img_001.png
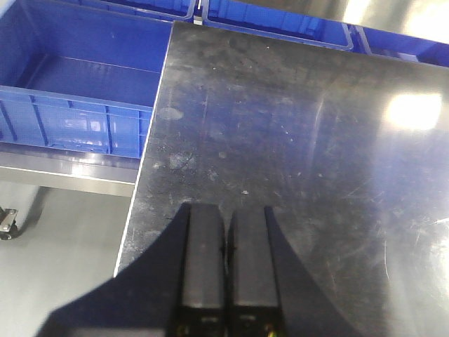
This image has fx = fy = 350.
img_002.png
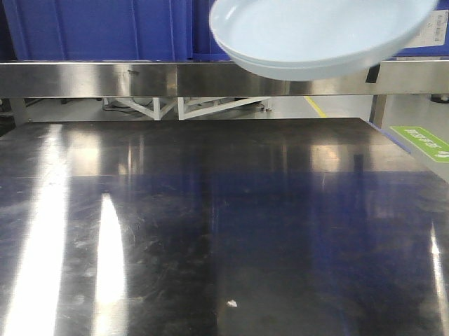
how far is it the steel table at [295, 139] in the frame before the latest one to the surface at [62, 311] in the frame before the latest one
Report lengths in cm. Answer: 30.8
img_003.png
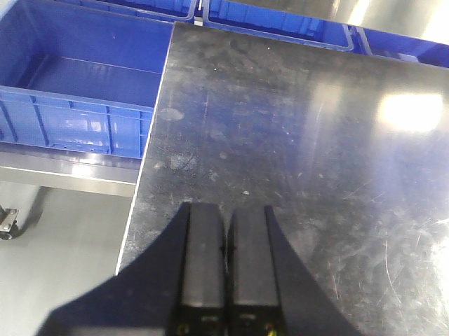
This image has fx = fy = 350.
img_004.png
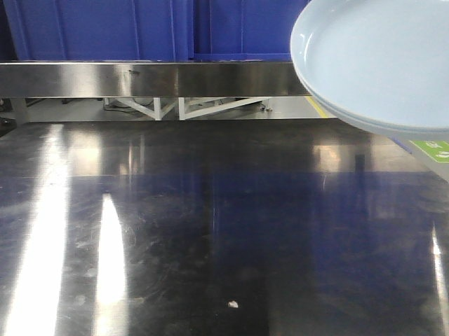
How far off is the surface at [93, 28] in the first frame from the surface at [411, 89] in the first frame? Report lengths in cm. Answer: 70.0
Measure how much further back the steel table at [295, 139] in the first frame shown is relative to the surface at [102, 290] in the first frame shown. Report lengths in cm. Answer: 27.8
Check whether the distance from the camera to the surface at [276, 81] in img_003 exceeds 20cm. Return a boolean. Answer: True
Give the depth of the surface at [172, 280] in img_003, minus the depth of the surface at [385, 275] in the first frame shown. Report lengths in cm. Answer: -19.1
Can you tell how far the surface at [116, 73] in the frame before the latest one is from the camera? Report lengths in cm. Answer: 88.9
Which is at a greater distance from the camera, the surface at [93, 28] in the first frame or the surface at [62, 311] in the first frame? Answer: surface at [93, 28] in the first frame
